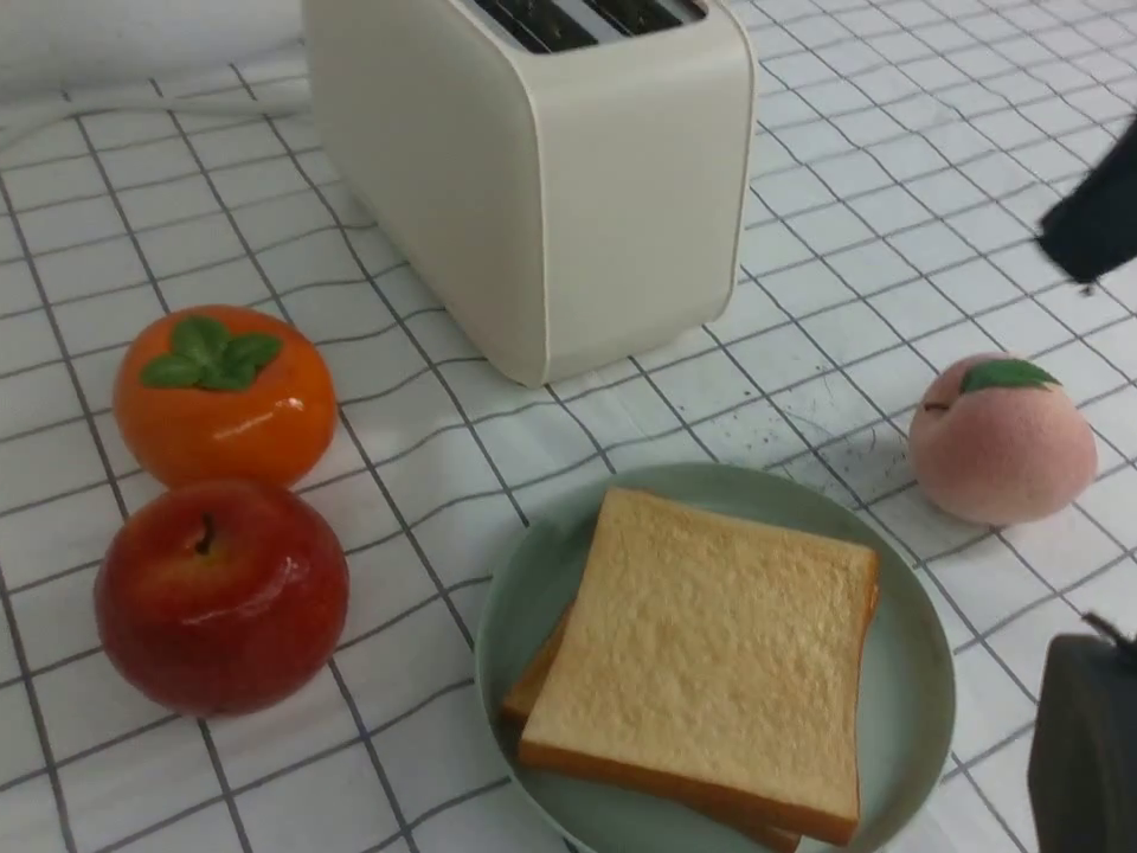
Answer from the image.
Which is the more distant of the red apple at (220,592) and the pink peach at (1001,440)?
The pink peach

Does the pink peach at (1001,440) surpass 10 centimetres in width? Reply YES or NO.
NO

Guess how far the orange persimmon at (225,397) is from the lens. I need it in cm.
Around 40.5 centimetres

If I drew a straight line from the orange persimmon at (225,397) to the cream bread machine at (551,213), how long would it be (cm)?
Around 14.1 centimetres

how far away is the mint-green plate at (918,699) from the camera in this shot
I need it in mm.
Around 415 millimetres

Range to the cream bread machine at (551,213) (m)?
Around 0.413 metres

